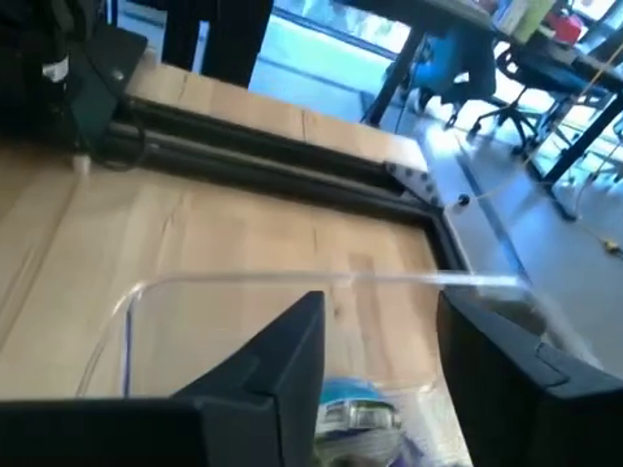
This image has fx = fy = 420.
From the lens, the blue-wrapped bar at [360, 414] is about 0.24 meters away.
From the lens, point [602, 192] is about 3.06 meters away.
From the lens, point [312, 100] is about 2.41 meters away.
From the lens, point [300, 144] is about 0.43 meters away.
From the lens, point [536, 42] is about 1.88 meters away.
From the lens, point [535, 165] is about 2.97 meters away.
